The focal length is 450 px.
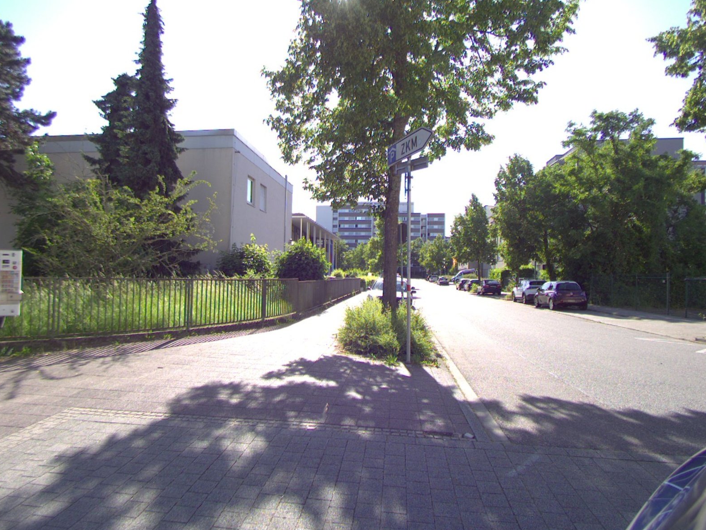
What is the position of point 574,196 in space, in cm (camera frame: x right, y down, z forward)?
(1530, -456, 3222)

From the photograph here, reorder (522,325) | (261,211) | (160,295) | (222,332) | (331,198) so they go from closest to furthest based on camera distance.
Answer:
1. (222,332)
2. (160,295)
3. (331,198)
4. (522,325)
5. (261,211)

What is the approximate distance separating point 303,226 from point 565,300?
33810 mm

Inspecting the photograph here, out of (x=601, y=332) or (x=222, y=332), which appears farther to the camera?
(x=601, y=332)

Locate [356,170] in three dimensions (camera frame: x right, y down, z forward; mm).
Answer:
(69, -2265, 11070)

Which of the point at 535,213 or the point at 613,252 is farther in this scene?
the point at 535,213

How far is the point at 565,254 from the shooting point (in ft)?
123

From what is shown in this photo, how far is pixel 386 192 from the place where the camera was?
10.7 meters

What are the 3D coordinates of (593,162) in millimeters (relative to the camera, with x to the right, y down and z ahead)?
(14900, -6135, 28982)

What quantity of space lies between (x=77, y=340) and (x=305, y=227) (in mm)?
46720

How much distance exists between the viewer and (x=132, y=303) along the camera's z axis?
9251 millimetres

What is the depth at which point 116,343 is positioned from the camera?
7948mm

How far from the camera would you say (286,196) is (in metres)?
31.9

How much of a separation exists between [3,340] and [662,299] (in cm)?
3178

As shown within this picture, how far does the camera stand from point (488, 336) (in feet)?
37.7

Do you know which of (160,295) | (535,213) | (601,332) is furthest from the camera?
(535,213)

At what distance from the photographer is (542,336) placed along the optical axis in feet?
38.6

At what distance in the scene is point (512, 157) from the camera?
3353 centimetres

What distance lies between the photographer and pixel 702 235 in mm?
28810

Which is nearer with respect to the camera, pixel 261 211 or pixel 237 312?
pixel 237 312

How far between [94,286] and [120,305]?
74.8 inches

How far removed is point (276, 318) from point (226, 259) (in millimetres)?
8196

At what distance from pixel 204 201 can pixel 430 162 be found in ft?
54.5
